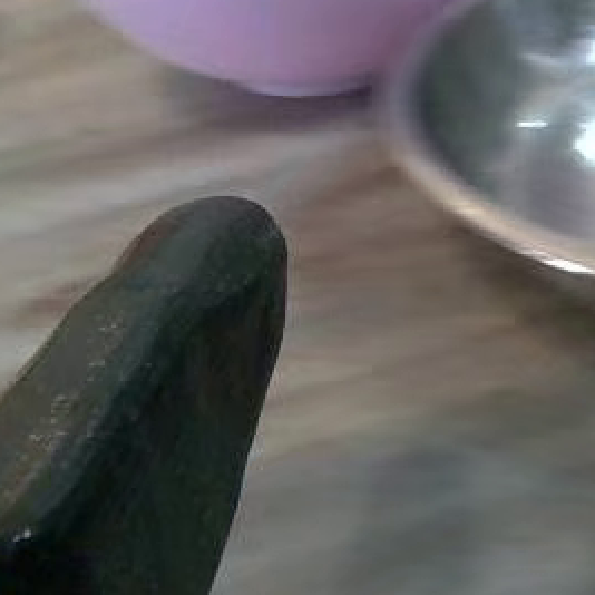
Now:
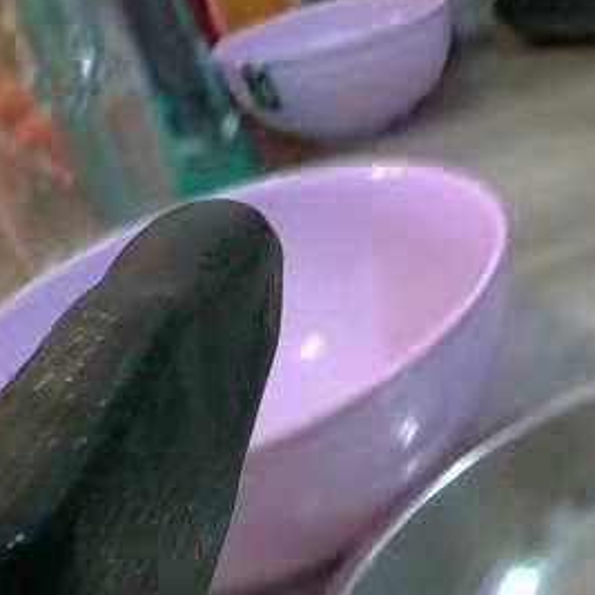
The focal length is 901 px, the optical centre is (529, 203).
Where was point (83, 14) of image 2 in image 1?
out of view
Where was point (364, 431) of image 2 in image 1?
out of view
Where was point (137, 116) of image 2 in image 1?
out of view
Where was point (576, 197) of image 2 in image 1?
out of view
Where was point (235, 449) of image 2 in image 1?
on the gripper
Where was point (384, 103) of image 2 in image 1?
out of view
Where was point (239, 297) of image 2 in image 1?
on the gripper
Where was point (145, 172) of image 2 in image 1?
out of view
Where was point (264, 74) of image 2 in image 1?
out of view
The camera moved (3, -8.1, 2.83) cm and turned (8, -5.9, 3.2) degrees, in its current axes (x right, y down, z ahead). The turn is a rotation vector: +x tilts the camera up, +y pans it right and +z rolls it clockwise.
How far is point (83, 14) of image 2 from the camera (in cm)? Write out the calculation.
Match in image 1: out of view, so can't triangulate
Estimated depth ~ 30.8 cm
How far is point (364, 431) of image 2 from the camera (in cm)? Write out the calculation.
Match in image 1: out of view, so can't triangulate
Estimated depth ~ 17.0 cm
